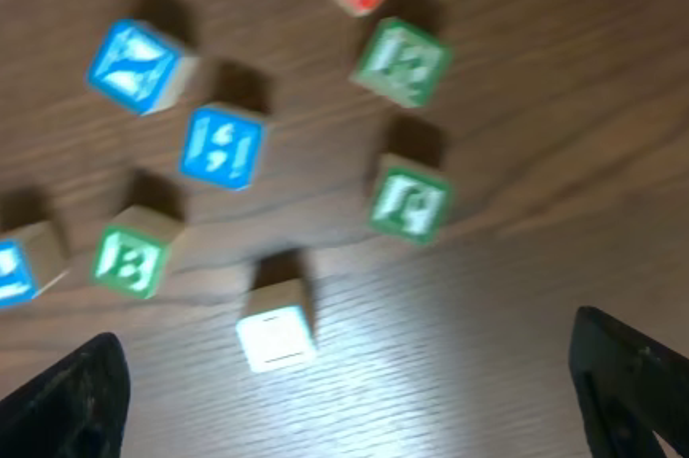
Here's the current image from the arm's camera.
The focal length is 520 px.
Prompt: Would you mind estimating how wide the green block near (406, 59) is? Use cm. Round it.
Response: 3cm

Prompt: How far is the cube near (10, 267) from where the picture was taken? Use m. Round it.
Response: 0.24m

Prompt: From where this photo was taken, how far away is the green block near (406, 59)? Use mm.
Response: 218mm

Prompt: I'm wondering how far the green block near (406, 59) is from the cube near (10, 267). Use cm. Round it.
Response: 20cm

